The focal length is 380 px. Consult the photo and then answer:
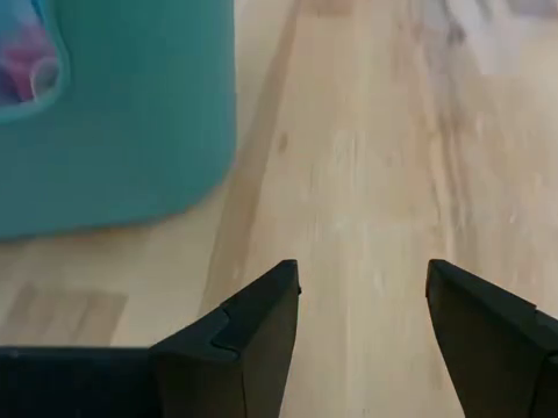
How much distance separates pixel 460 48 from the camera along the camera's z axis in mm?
251

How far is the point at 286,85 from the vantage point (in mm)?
228

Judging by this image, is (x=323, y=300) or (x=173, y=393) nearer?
(x=173, y=393)

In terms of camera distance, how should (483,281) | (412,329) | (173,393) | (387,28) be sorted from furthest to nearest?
(387,28), (412,329), (483,281), (173,393)

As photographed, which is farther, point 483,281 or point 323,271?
point 323,271

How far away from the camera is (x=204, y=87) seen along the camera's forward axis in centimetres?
14.6

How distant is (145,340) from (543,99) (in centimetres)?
25.0

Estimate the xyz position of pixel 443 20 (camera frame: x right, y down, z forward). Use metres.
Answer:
(0.126, -0.144, 0.275)

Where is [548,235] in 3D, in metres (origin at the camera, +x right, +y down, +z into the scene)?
(0.121, 0.012, 0.156)

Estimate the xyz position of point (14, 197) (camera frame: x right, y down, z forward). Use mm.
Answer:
(-98, -4, 150)

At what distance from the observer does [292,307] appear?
3.70 inches

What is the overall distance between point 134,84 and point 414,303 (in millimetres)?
126

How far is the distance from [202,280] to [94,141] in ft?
0.208

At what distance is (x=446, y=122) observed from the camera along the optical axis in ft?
0.670

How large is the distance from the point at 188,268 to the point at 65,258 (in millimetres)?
51

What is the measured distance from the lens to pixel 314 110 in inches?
8.38

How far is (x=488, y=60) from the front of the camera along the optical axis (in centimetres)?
24.1

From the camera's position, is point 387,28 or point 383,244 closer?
point 383,244

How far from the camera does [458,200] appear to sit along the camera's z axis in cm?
17.0

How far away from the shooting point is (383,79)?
0.754 feet

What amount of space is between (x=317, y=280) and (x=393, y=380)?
4.5 cm

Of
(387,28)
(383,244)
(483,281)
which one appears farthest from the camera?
(387,28)

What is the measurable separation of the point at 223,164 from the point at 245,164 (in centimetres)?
1.4
